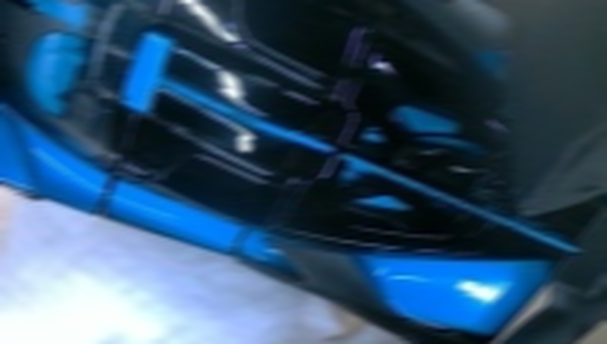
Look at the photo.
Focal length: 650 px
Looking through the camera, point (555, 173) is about 7.3 cm away.
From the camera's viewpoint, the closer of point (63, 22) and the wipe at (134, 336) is point (63, 22).
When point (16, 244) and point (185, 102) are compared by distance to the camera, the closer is point (185, 102).
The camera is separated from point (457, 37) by 9.6 cm.
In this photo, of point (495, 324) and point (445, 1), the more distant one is point (495, 324).
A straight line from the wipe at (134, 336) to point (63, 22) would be 6.4 cm long.
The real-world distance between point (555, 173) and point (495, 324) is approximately 5.3 cm.
